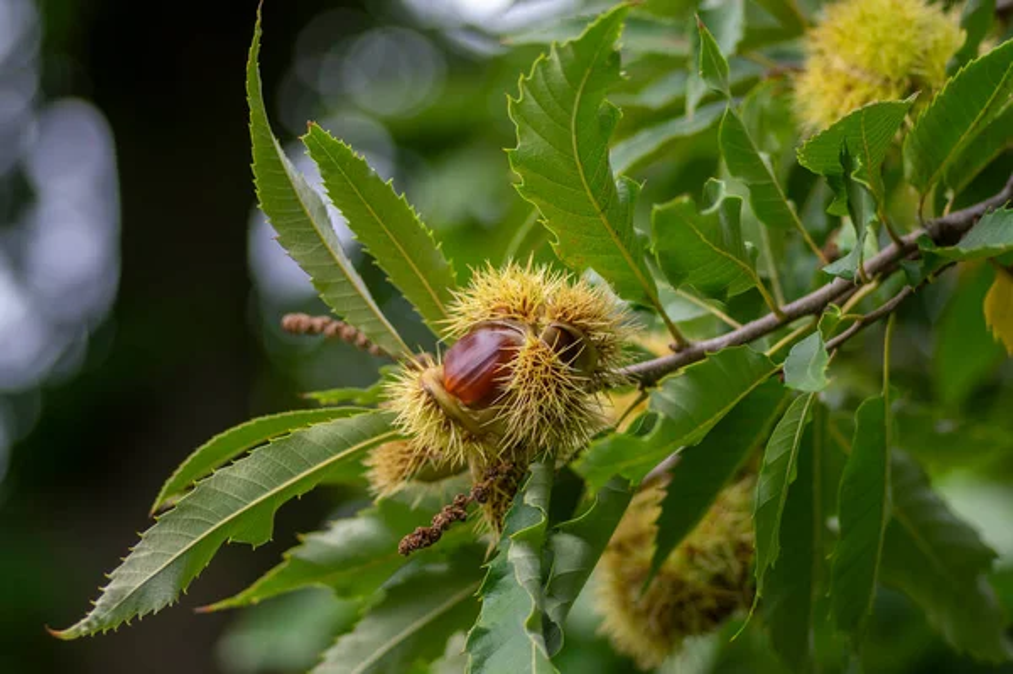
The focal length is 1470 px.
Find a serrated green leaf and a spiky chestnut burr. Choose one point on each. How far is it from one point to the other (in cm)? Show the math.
Serrated green leaf: at (228, 514), depth ≈ 41.5 cm
Spiky chestnut burr: at (514, 372), depth ≈ 40.9 cm
Gap across the image ≈ 9.0 cm
Depth gap = 41.5 − 40.9 = 0.6 cm
Total distance = √(gap across the image² + depth gap²) = √(9.0² + 0.6²) = 9.0 cm
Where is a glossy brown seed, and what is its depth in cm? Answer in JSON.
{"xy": [478, 364], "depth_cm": 41.1}
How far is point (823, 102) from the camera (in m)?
0.54
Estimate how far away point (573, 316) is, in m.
0.42
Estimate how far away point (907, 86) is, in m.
0.52
